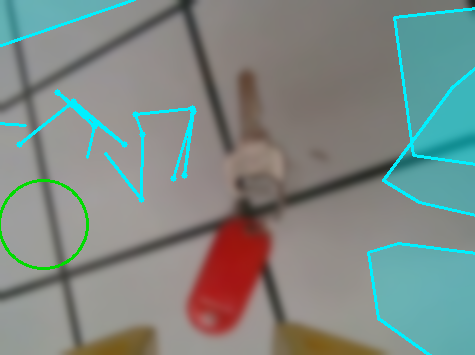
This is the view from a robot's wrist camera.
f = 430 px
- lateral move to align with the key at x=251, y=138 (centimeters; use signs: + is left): -1.6
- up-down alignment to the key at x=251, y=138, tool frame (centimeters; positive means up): 1.4
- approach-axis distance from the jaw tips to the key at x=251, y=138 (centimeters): 9.6
